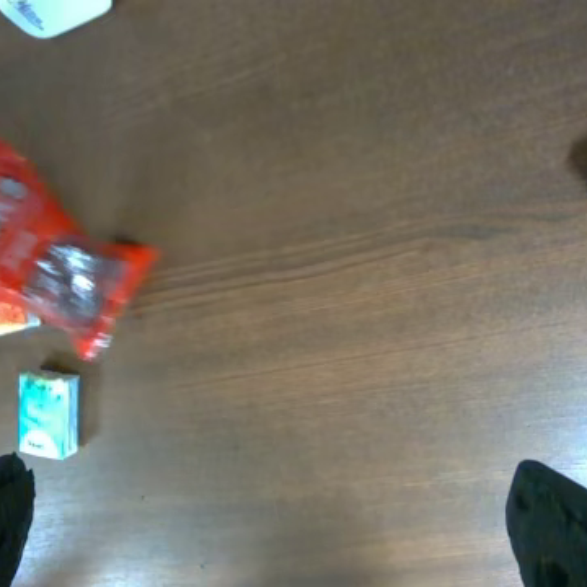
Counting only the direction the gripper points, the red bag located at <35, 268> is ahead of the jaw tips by 31 centimeters.
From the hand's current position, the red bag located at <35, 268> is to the left.
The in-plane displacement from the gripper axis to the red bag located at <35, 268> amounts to 18 centimeters to the left and 8 centimeters down.
